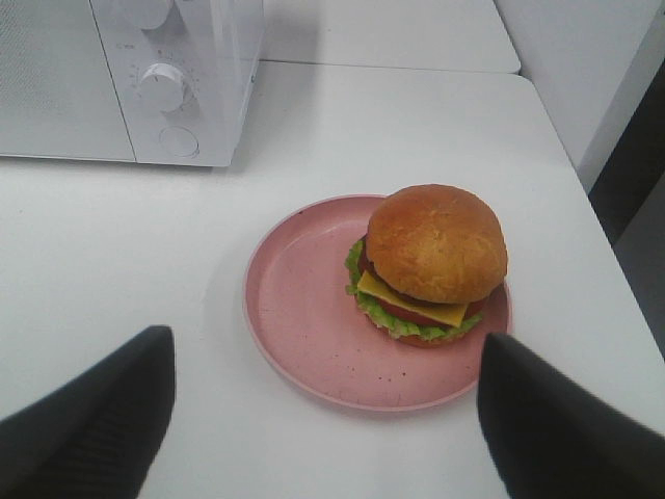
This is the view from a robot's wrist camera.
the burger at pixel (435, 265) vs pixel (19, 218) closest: The burger at pixel (435, 265)
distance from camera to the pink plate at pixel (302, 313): 40.1 cm
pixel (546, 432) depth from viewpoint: 9.2 cm
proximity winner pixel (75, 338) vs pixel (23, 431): Pixel (23, 431)
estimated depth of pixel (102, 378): 8.9 cm
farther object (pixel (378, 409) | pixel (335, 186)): Pixel (335, 186)
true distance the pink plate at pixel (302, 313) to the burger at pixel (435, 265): 11.7 cm
